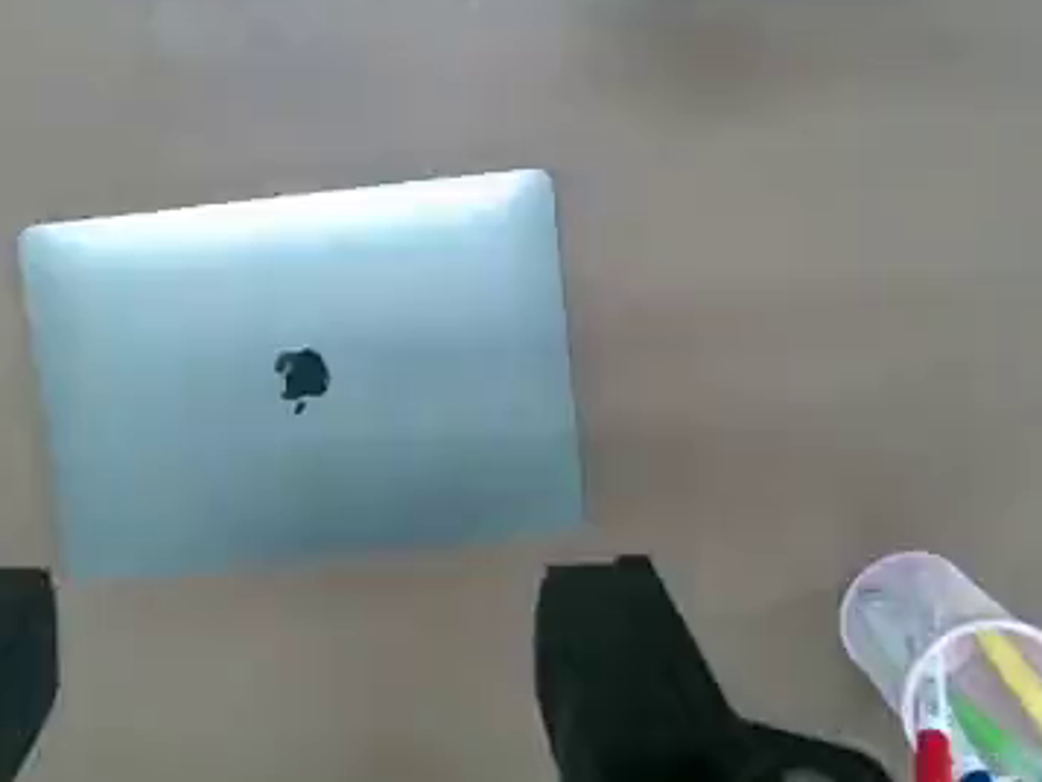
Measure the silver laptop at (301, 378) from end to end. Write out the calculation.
Actual span ≈ 30.3 cm
Edge pixels: (46, 407), (568, 348)
Apparent span = √((568 − 46)² + (407 − 348)²) = 525 px
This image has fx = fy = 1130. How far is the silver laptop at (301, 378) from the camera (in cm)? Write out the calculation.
Depth = focal length × actual span ÷ apparent span = 1130 × 30.3 ÷ 525 = 65.2 cm
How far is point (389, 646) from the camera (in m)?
0.67
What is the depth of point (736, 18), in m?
0.63
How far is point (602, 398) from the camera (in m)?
0.65
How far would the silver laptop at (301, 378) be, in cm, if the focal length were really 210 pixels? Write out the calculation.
Depth = focal length × actual span ÷ apparent span = 210 × 30.3 ÷ 525 = 12.1 cm
